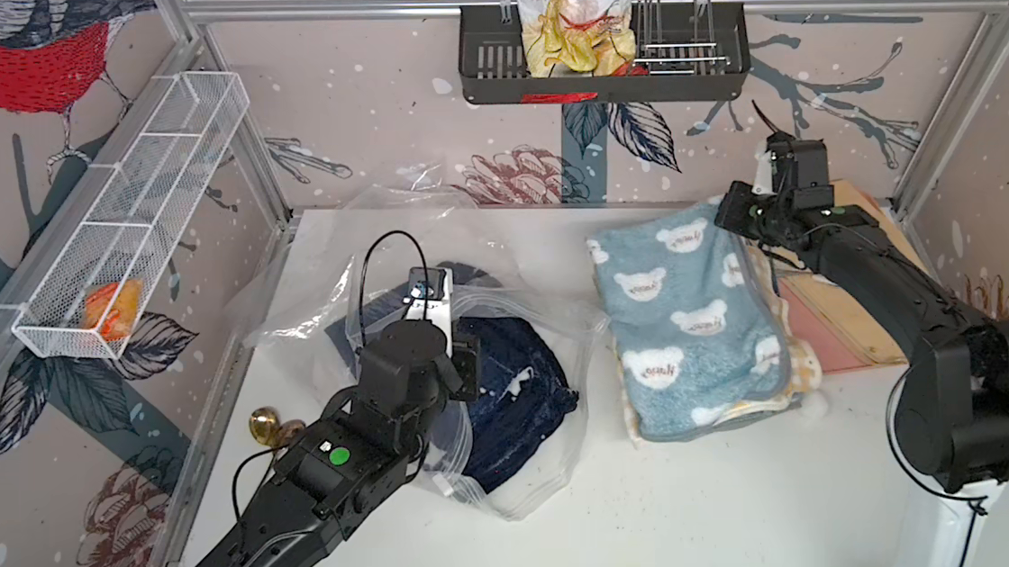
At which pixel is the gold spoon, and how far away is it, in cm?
(259, 421), 94.2 cm
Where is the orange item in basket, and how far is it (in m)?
(113, 310), 0.673 m
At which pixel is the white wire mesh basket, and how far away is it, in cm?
(95, 280), 73.2 cm
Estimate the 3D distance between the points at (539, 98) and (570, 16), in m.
0.120
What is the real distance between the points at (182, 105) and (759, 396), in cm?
88.5
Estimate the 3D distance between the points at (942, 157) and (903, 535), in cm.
77.5
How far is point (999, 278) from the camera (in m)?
1.019
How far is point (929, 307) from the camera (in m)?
0.576
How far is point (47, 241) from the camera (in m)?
0.700
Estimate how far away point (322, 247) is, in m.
1.186
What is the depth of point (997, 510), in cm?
56.6
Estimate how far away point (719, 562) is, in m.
0.834
